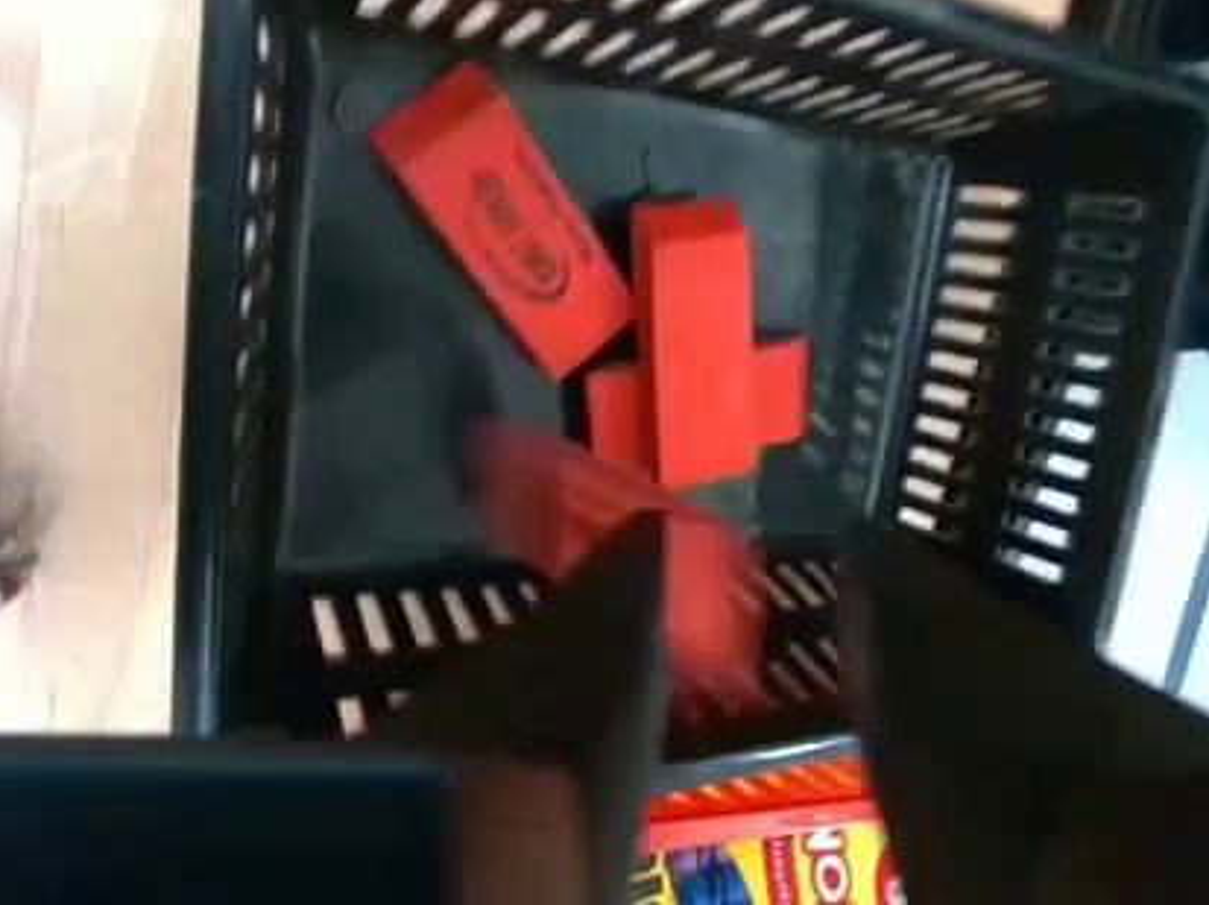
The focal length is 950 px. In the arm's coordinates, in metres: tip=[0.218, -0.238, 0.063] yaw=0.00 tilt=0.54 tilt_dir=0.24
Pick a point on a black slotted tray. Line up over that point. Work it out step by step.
Black slotted tray: pixel (1037, 288)
Where the gripper would land: (530, 428)
Error right in the image ≈ 0.097 m
Error up in the image ≈ 0.020 m
Image right, in the arm's axes = (cos(yaw), sin(yaw)) = (cos(0.00), sin(0.00)) = (1.000, 0.000)
Image up, in the arm's axes = (-sin(yaw), cos(yaw)) = (0.000, 1.000)
Move = error right * image right + error up * image up = 0.097 * (1.000, 0.000) + 0.020 * (0.000, 1.000) = (0.097, 0.020) m
New position = tip + move = (0.218, -0.238) + (0.097, 0.020) = (0.315, -0.218) m
Length of the move = sqrt(0.097^2 + 0.020^2) = 0.099 m
Lined up before the move (within 0.02 m)? 0.099 >= 0.02, so no
